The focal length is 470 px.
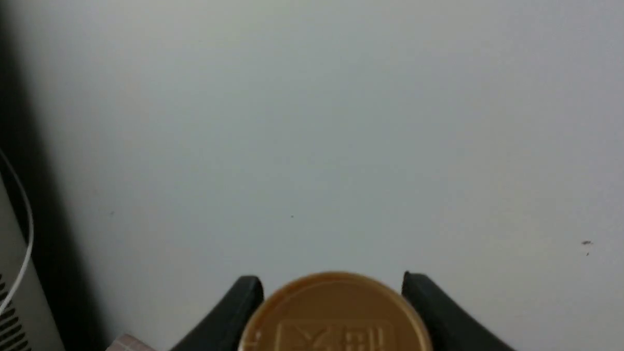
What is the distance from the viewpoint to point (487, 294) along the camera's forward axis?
0.354m

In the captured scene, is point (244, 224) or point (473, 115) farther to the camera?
point (244, 224)

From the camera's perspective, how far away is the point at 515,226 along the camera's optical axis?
0.314 meters

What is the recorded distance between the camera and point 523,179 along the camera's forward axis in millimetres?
299

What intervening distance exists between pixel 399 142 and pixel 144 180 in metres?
0.385

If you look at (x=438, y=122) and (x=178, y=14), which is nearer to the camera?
(x=438, y=122)

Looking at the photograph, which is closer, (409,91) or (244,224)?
(409,91)

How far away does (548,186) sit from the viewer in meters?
0.292

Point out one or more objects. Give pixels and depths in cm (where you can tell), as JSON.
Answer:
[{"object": "round tan cap", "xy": [336, 327], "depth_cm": 8.6}, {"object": "pale wall", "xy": [338, 120]}, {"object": "white cable", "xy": [30, 228]}]

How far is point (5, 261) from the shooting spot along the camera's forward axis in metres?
0.812

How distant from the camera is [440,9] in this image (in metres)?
0.286

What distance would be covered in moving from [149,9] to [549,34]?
0.361 m

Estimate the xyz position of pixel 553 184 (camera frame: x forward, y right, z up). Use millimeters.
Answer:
(290, 148, -6)

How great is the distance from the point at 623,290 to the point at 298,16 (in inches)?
11.20

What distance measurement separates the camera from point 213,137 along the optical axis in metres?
0.482

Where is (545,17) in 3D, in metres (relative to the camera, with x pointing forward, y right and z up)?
(0.258, 0.126, 0.086)

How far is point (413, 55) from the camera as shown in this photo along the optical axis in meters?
0.308

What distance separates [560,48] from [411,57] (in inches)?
3.41
